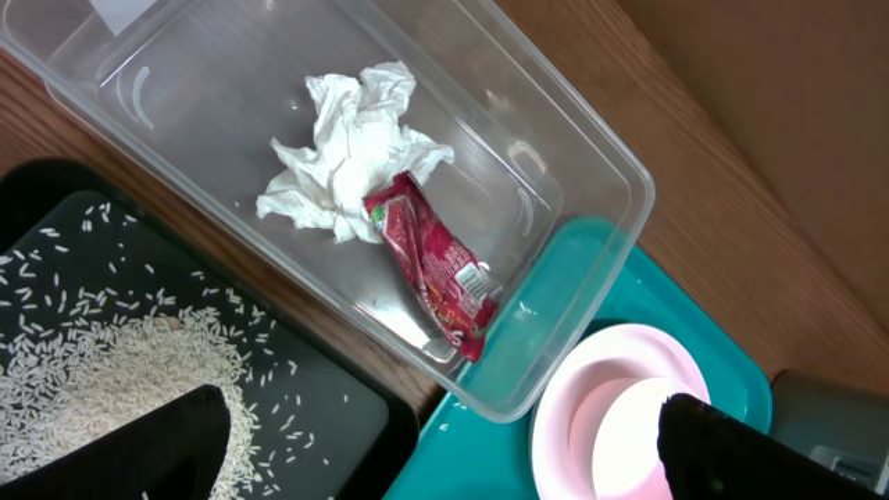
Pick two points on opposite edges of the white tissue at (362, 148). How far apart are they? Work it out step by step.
Physical span: about 12.3 cm
Opposite edges: (335, 236), (390, 63)
Span in the image = sqrt((390 - 335)^2 + (236 - 63)^2) = 182 px
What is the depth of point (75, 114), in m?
0.268
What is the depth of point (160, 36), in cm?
28.5
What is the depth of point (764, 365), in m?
0.465
